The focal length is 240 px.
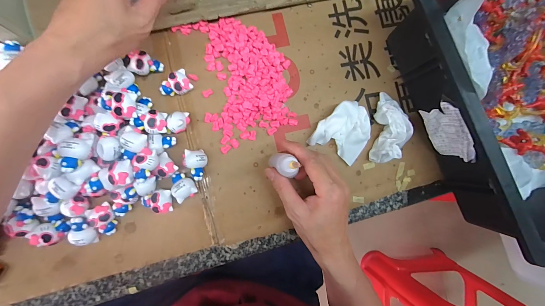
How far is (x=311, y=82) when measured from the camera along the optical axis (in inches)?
12.53

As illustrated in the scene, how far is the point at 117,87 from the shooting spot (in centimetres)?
26.5

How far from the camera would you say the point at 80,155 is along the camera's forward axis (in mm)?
232

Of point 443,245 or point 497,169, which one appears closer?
point 497,169

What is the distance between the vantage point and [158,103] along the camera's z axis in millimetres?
291

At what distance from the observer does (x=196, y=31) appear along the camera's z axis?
300mm

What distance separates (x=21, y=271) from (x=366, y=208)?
0.41 metres

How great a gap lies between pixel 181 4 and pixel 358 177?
30.5cm

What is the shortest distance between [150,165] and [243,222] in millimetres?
126

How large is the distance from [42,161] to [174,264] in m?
0.17

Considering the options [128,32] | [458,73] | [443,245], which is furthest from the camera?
[443,245]

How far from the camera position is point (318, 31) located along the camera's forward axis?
0.32 metres

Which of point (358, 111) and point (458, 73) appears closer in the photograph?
point (458, 73)

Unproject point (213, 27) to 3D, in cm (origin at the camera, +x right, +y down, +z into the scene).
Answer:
(-7.3, -15.4, 29.7)

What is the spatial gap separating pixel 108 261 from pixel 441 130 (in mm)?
415

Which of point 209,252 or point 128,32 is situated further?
point 209,252

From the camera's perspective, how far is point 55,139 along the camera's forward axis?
0.23 meters

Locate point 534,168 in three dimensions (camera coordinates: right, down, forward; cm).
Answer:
(34.8, 2.1, 32.2)

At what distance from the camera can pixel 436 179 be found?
0.33m

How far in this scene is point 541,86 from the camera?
31.5 cm

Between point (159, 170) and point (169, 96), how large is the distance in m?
0.09

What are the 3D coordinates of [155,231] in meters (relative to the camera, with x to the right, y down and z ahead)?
(-0.136, 0.092, 0.283)

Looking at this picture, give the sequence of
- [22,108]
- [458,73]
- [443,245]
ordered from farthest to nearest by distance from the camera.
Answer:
[443,245] → [458,73] → [22,108]
